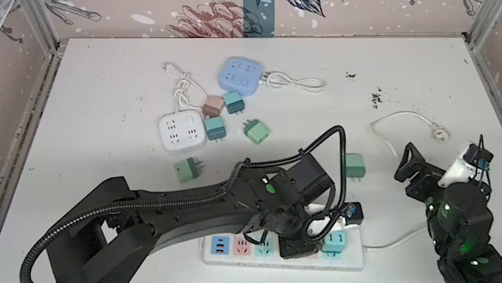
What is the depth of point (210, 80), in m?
1.138
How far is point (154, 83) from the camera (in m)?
1.144
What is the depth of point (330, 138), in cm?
69.7
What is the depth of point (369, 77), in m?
1.152
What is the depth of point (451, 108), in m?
1.085
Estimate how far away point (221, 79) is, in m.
1.125
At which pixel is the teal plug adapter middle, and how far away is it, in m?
(216, 129), 1.024 m
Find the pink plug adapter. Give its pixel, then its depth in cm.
(214, 103), 108.0 cm
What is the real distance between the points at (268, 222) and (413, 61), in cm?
76.0
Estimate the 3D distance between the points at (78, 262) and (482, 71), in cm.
114.8
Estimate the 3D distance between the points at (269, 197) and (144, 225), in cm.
20.8
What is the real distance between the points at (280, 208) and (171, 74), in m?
0.609
